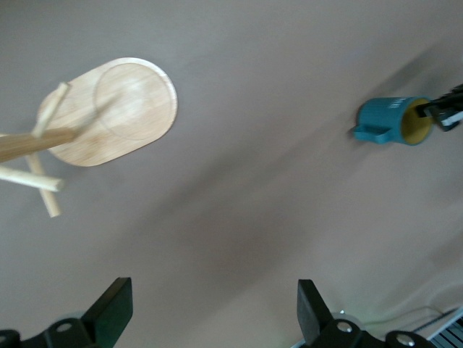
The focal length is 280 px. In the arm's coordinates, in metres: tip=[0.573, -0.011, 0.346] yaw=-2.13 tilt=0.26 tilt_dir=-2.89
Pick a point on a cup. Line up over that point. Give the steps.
Cup: pixel (394, 121)
Where the gripper would land: (190, 162)
Error right in the image ≈ 0.322 m
Error up in the image ≈ 0.067 m
Image right, in the arm's axes = (cos(yaw), sin(yaw)) = (cos(-2.13), sin(-2.13)) = (-0.531, -0.848)
Image up, in the arm's axes = (-sin(yaw), cos(yaw)) = (0.848, -0.531)
Move = error right × image right + error up × image up = 0.322 × (-0.531, -0.848) + 0.067 × (0.848, -0.531) = (-0.114, -0.309) m
Goal = tip + move = (0.573, -0.011) + (-0.114, -0.309) = (0.459, -0.320) m
Length of the move = √((-0.114)² + (-0.309)²) = 0.329 m
Lined up already (within 0.02 m)? 0.329 ≥ 0.02, so no
